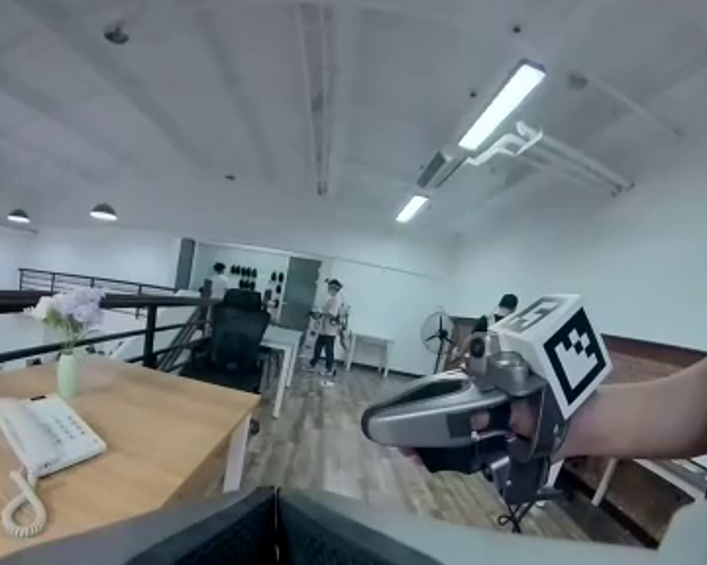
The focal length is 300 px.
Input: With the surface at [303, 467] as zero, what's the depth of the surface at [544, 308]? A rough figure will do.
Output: -1550mm
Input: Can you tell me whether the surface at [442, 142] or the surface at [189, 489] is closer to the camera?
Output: the surface at [189, 489]
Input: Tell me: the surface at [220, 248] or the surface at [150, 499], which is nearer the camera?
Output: the surface at [150, 499]
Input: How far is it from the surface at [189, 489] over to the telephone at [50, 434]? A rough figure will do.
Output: 302mm
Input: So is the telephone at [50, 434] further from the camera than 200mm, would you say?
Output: yes
